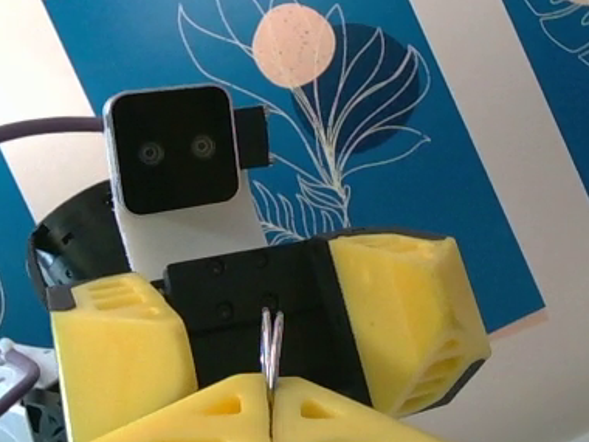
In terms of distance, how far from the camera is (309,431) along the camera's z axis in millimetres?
75

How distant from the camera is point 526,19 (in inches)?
30.03

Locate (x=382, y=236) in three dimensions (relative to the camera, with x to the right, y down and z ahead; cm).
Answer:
(2.7, 0.5, 19.2)

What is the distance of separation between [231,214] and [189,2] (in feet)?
1.933

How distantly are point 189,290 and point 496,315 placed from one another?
672 mm

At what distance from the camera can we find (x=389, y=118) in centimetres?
76.0

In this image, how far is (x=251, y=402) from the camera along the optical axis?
0.083m

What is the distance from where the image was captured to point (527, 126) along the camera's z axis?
30.49 inches

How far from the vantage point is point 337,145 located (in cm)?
75.7

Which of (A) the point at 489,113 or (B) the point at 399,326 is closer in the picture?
(B) the point at 399,326

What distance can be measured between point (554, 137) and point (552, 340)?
0.848ft

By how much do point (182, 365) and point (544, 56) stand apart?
2.530 ft

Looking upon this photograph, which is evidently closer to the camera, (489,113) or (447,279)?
(447,279)

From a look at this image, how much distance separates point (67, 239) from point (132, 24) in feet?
1.723

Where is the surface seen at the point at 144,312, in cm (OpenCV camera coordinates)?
(-3.1, 1.9, 12.8)

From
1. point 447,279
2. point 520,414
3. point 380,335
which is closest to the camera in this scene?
point 447,279

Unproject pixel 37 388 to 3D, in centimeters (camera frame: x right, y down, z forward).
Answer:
(-14.6, 9.5, 34.4)

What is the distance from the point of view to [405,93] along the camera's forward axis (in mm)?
759

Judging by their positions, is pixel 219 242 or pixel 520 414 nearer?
pixel 219 242

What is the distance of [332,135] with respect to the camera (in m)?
0.756

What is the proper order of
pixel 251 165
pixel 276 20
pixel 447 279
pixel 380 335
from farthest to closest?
pixel 276 20
pixel 251 165
pixel 380 335
pixel 447 279

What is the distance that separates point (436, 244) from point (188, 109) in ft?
0.305

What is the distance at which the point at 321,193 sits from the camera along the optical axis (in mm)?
760
